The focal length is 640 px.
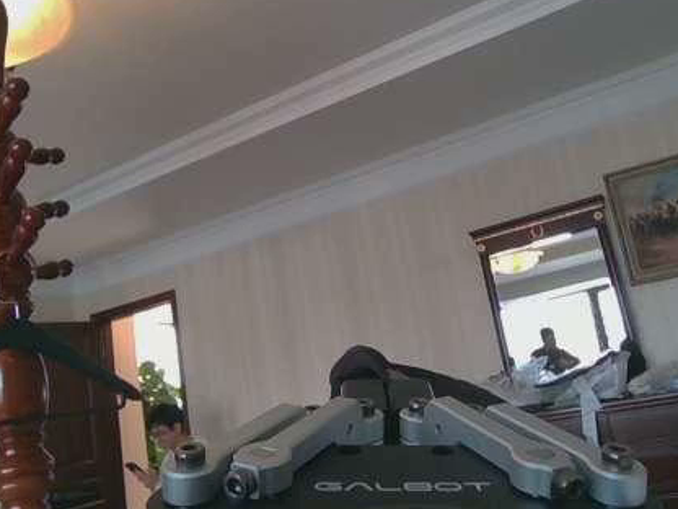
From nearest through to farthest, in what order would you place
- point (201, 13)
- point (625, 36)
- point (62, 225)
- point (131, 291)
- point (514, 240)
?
point (201, 13) < point (625, 36) < point (514, 240) < point (62, 225) < point (131, 291)

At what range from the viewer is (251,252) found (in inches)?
179.80

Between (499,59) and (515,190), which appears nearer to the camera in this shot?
(499,59)

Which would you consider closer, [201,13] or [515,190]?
[201,13]

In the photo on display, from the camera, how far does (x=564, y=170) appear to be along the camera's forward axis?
3524mm

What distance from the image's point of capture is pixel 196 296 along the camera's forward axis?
4782mm

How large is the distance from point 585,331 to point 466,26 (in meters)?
1.68

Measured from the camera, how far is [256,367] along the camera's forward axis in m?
4.43

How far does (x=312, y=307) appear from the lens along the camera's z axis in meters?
4.26

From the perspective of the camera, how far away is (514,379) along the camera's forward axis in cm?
323.5

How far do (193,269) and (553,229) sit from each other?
8.723 feet

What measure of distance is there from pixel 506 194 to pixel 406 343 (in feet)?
3.50

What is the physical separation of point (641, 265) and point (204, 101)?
238.4 cm

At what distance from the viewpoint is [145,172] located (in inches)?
146.40

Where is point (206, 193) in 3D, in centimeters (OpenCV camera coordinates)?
(-85.4, -39.4, 411.4)

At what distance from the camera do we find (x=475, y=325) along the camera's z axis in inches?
145.10

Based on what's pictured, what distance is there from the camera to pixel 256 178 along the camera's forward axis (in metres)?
4.00

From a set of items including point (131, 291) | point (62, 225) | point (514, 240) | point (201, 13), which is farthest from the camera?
point (131, 291)

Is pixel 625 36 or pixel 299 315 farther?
pixel 299 315

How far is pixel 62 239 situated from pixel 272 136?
203.2 centimetres

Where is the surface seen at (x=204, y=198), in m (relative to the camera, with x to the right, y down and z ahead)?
(-0.878, -0.368, 4.180)

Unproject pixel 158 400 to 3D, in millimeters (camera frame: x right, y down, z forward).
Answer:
(-1392, 1128, 4965)

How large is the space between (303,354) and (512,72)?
2214mm
